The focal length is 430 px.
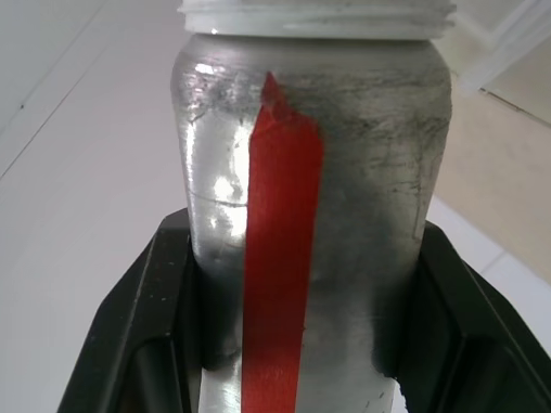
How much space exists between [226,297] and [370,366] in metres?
0.028

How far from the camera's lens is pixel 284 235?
0.062 metres

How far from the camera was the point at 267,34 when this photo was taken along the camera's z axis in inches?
2.27

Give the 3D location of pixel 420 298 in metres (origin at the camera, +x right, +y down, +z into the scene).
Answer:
(0.024, 0.015, 0.073)

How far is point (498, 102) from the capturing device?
211mm

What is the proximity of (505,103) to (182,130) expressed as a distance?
0.628ft

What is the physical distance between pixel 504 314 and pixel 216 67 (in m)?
0.056

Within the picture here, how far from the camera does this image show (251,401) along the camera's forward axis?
0.252 ft

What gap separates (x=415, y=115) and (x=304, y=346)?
4.0 centimetres

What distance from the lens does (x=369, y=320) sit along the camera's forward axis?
0.071 meters

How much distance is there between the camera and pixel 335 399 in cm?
7.7

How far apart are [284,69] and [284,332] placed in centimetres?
4.0

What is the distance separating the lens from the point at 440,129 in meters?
0.064

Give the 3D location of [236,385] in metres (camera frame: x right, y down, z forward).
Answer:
(-0.007, 0.032, 0.077)

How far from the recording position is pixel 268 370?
0.240 ft

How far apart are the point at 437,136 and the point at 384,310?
0.029 m

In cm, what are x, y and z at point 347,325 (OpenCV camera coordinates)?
(1.1, 1.9, 7.0)

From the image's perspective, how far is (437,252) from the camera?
2.98 inches
